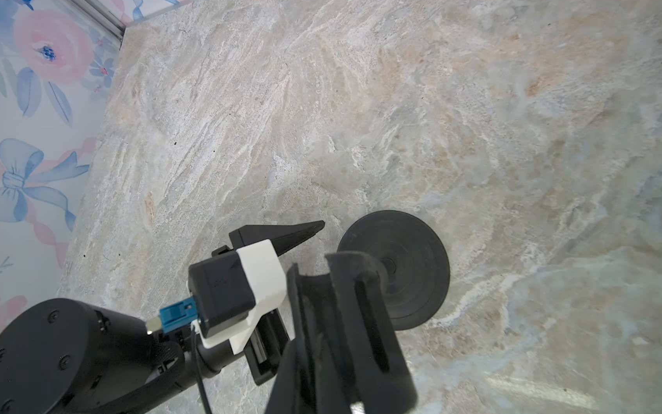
* **closest to lens, the spot at pixel x=352, y=230 or the spot at pixel x=88, y=87:** The spot at pixel x=352, y=230
* **depth to the spot at pixel x=392, y=248:** 0.28 m
* **closest to lens, the spot at pixel x=553, y=262 or the spot at pixel x=7, y=17:** The spot at pixel x=553, y=262
